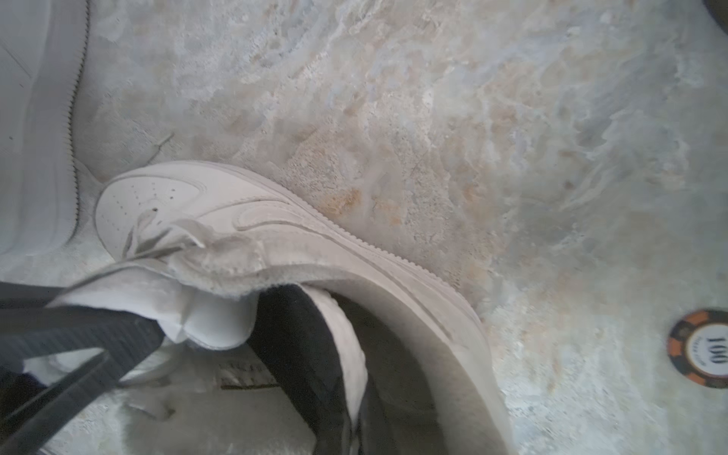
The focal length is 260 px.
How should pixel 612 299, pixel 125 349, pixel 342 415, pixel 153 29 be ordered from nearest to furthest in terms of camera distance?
pixel 342 415 < pixel 125 349 < pixel 612 299 < pixel 153 29

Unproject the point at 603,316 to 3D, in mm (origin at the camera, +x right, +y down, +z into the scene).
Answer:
(153, 43, 155)

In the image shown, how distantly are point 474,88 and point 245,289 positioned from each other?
0.179m

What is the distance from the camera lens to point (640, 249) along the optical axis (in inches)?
5.89

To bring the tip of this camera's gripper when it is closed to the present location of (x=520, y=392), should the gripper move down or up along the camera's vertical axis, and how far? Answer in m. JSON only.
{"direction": "down", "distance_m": 0.041}

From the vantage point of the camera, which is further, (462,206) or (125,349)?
(462,206)

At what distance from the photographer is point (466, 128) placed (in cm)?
17.0

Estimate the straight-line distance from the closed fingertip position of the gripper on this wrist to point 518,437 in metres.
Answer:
0.148

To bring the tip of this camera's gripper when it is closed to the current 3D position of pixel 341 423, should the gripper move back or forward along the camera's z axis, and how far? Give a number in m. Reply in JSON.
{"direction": "back", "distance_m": 0.025}

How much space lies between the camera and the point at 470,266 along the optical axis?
17.2 centimetres

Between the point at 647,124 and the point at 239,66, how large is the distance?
0.912 ft

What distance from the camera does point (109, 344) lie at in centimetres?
9.2

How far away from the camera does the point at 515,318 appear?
0.166 m

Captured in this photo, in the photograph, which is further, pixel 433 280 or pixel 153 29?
pixel 153 29

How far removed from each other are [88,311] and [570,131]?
25.1 centimetres

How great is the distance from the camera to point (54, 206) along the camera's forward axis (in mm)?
247

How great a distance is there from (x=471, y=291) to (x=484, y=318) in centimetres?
1.8

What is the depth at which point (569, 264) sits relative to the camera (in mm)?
158

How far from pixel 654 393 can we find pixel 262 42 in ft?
1.126

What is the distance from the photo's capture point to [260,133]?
0.676ft

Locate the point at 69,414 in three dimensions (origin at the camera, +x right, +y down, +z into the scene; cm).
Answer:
(-9.9, 5.6, 8.9)

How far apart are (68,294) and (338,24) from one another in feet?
0.698

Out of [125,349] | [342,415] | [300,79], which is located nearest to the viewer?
[342,415]

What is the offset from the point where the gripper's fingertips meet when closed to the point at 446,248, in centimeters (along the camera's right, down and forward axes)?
(6.4, -4.6, 8.0)

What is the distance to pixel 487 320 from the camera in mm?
170

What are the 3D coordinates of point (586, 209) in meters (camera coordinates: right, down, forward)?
(0.143, -0.018, 0.155)

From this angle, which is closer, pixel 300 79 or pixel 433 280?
pixel 433 280
